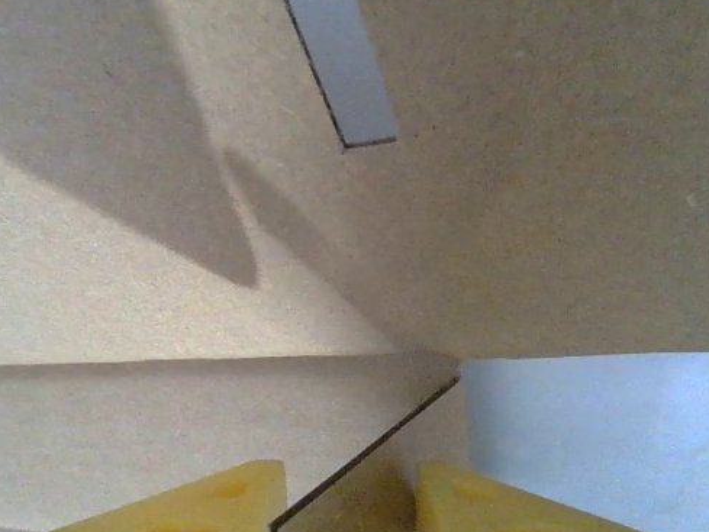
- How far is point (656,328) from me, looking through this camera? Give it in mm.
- The camera is 118 mm from point (656,328).
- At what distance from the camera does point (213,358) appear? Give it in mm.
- Point (213,358) sits about 150 mm away.
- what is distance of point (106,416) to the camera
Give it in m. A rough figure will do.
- Point (106,416) sits about 0.16 m away.
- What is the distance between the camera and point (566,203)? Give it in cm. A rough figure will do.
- Its depth is about 12 cm.
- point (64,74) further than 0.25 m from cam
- No
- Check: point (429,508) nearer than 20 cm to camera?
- Yes
